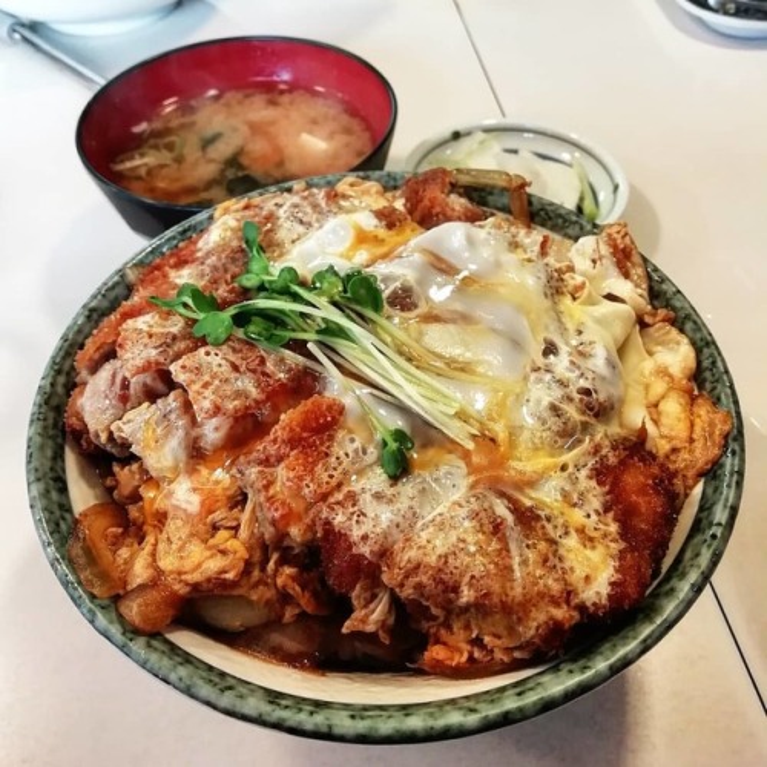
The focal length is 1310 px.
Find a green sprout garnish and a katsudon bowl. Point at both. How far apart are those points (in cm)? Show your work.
Green sprout garnish: at (335, 344), depth ≈ 34.7 cm
Katsudon bowl: at (378, 694), depth ≈ 31.7 cm
Difference in the image plane ≈ 8.6 cm
Depth difference = 34.7 - 31.7 = 3.0 cm
Total distance = √(difference in the image plane² + depth difference²) = √(8.6² + 3.0²) = 9.1 cm
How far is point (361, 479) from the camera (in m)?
0.328
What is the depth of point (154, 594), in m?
0.326
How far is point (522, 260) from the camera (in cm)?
37.0
